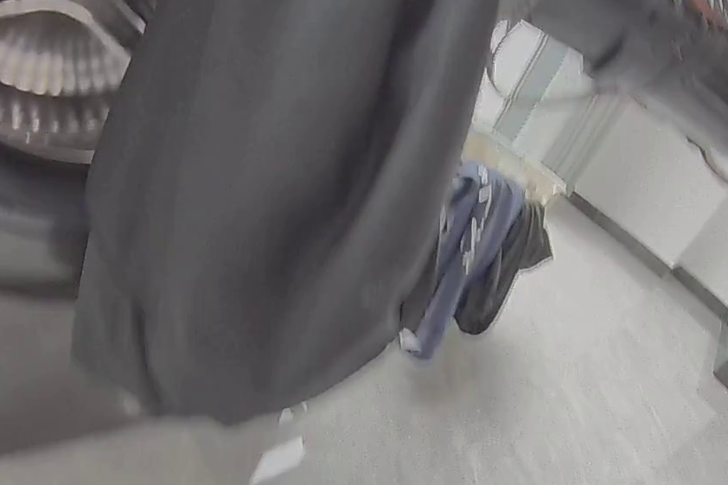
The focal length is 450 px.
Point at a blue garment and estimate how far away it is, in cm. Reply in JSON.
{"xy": [481, 208], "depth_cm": 62.1}
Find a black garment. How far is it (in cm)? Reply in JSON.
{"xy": [526, 245], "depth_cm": 79.2}
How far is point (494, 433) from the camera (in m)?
0.751
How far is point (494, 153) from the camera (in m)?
0.974
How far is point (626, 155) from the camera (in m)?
2.112
